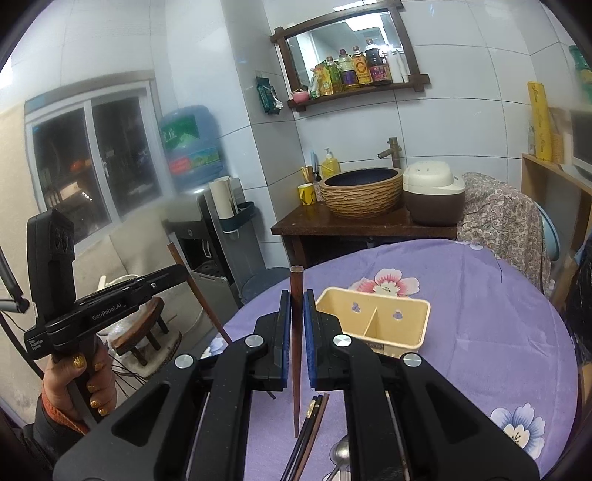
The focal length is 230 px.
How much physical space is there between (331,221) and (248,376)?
89.1 centimetres

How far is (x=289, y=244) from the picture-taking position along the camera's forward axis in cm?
115.8

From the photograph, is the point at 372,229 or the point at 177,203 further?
the point at 177,203

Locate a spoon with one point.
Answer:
[340, 453]

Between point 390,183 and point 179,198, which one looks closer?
point 390,183

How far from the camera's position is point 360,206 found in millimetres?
837

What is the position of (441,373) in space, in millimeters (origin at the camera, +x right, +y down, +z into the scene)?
(231, 213, 260)

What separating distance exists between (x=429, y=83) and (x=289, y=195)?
0.94m

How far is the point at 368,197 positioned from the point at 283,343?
2.627ft

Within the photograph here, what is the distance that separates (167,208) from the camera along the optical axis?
40.07 inches

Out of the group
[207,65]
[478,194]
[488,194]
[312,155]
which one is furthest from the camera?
[312,155]

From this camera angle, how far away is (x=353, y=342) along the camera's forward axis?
0.08 m

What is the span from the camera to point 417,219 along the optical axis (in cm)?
71.5

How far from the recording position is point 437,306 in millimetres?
383

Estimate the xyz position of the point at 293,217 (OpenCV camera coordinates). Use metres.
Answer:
(-0.013, -0.105, 1.104)

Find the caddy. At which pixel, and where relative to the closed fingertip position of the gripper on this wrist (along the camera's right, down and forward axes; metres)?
(374, 322), offset (0.102, 0.074, 0.146)

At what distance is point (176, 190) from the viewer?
108.9 cm

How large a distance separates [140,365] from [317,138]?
4.419 feet

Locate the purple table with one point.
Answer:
(499, 352)

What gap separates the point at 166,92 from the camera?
961 mm
